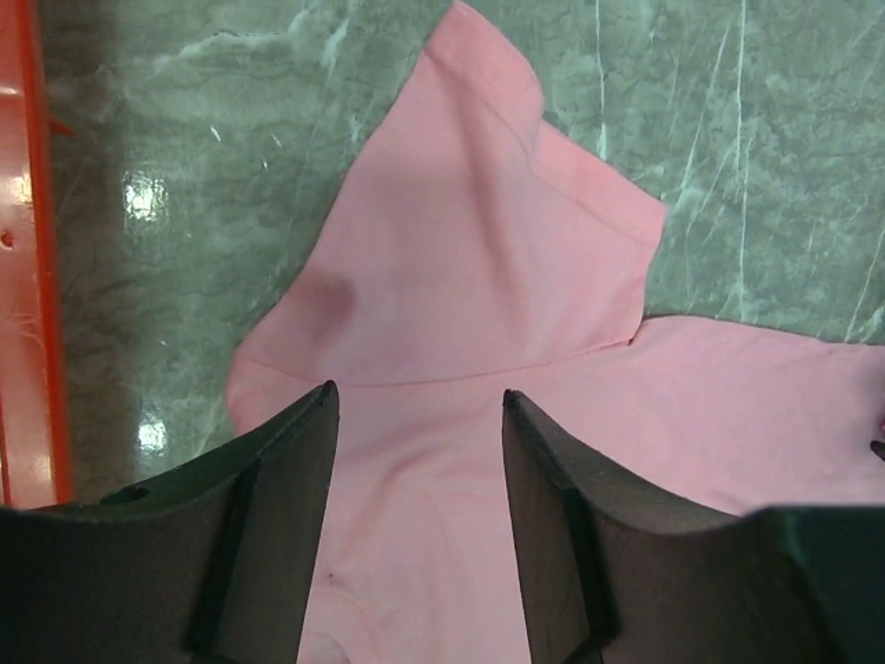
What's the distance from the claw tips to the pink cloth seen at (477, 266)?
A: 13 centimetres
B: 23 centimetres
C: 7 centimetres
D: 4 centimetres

A

